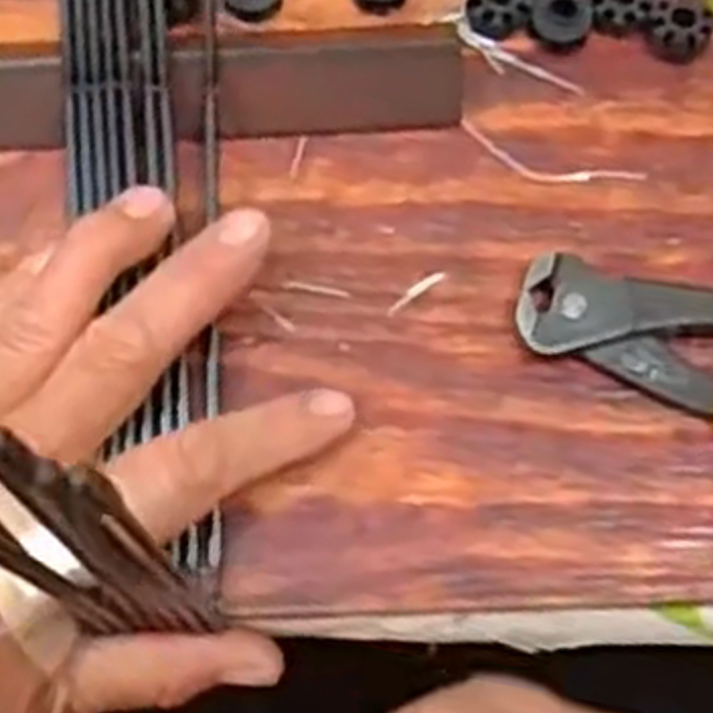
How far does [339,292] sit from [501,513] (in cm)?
7.8

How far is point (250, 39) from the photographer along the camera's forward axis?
42.8 centimetres

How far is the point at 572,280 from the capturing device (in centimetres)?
41.1

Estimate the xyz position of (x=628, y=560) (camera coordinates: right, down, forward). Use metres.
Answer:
(0.073, 0.054, 0.394)

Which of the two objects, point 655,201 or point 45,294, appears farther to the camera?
point 655,201

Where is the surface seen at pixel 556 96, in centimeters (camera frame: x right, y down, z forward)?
(6.0, -7.9, 43.9)

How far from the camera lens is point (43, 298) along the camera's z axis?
386mm

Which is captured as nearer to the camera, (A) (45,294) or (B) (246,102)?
(A) (45,294)

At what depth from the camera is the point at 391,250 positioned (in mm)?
424

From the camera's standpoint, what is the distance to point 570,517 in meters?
0.399

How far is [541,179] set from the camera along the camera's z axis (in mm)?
431

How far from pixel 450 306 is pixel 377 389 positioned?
33mm

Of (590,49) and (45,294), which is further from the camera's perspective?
(590,49)

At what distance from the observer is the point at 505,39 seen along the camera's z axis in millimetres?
442

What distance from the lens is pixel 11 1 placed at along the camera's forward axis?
1.480 ft

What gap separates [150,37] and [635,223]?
0.151m

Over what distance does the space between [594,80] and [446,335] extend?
0.094 meters

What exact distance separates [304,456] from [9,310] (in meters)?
0.087

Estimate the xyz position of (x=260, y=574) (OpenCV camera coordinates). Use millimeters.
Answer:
(-25, 58, 394)

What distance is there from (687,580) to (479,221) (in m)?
0.118

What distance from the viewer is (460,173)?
43.1 cm
